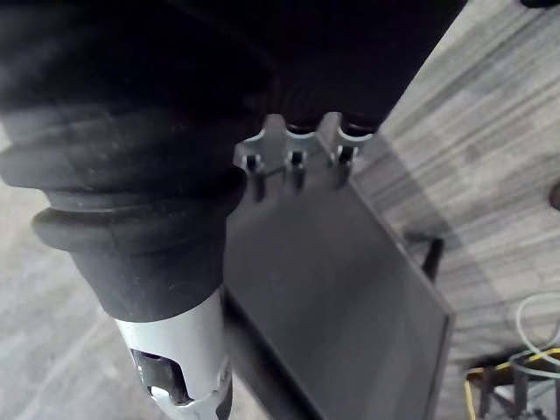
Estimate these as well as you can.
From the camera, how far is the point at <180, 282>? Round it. About 0.06m
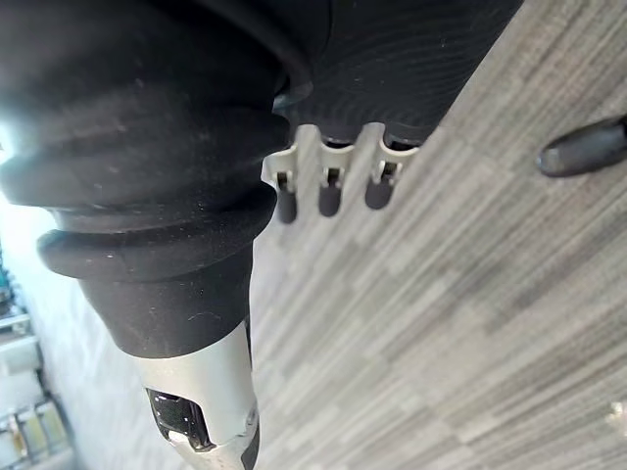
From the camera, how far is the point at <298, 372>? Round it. About 0.88m
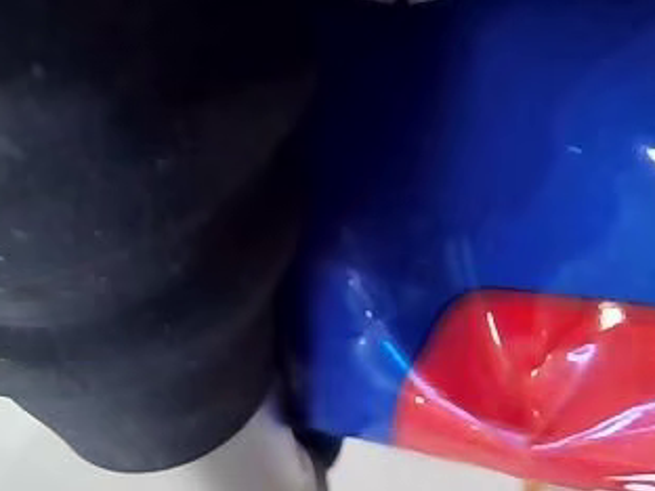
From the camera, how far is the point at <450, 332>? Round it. About 0.08m
